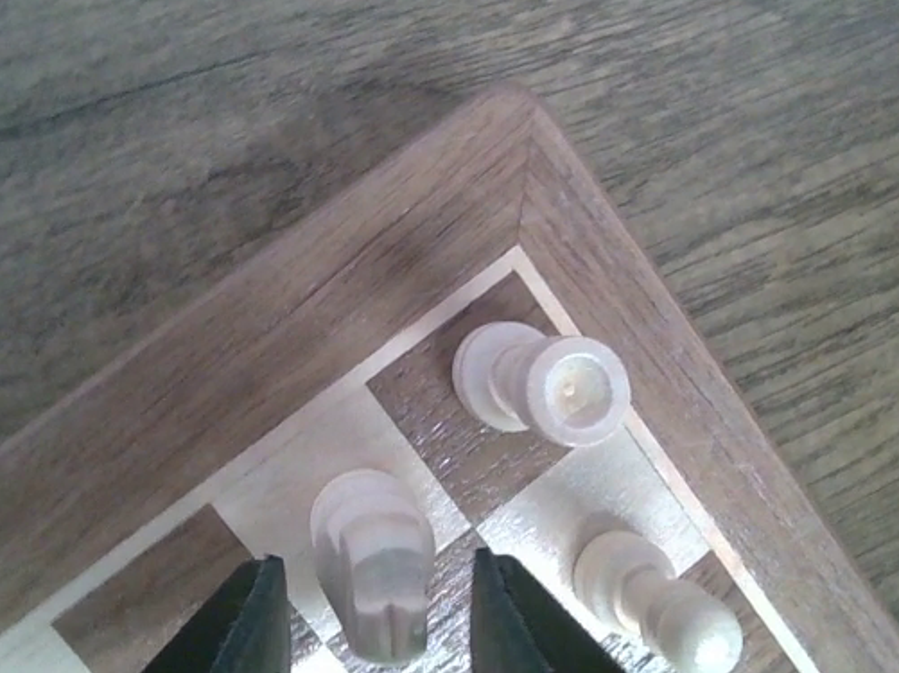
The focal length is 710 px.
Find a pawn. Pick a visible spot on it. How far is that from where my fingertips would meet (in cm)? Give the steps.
Where the fingertips would meet: pixel (381, 598), depth ≈ 9.5 cm
Pawn: pixel (627, 582), depth ≈ 10.8 cm
Ahead = object depth - fingertip depth = 10.8 - 9.5 = 1.3 cm
Right of the fingertips ≈ 3.8 cm
Down from the fingertips ≈ 0.2 cm
Distance = sqrt(ahead^2 + right^2 + down^2) = sqrt(1.3^2 + 3.8^2 + 0.2^2) = 4.0 cm
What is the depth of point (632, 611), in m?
0.105
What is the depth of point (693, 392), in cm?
12.0
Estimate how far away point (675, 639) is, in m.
0.094
